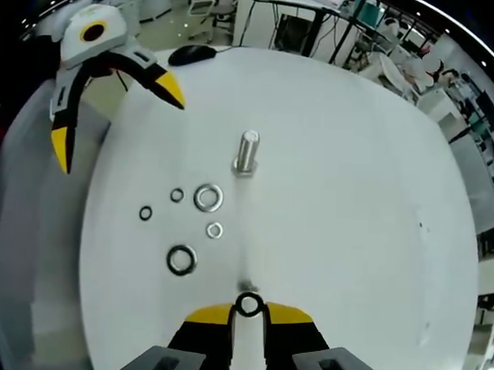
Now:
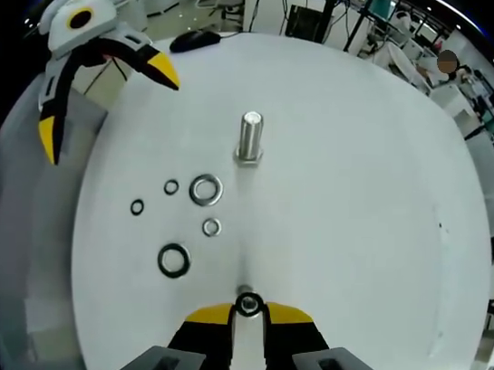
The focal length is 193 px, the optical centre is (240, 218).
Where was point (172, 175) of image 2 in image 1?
[177, 185]
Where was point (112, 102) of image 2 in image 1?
[115, 113]
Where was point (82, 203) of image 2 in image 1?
[89, 209]
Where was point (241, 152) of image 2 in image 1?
[239, 164]
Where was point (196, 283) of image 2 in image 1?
[200, 282]
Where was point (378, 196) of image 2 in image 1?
[361, 201]
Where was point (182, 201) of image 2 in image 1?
[187, 207]
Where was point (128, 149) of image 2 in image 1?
[133, 159]
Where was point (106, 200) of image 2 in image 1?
[114, 206]
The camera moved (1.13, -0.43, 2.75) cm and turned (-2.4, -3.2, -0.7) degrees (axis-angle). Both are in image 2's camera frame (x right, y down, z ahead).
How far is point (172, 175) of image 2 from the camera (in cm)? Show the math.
Same point in image 1: (177, 185)
Lens distortion: small
Corrected for the turn = (177, 185) rotated by (2.4, 3.2, 0.7) degrees = (189, 177)
Disparity in x = 189 - 172 = 17 px
Pixels from centre = 189 - 240 = -51 px
Depth = (focal length · move right - pixels from centre · move ahead) / disparity = (193 · 1.13 - (-51) · 2.75) / 17 = (218.09 - (-140.25)) / 17 = 358.34 / 17 = 21.1 cm
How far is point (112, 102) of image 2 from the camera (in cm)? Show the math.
Same point in image 1: (115, 113)
Lens distortion: too large to triangulate
Depth ≈ 23.8 cm
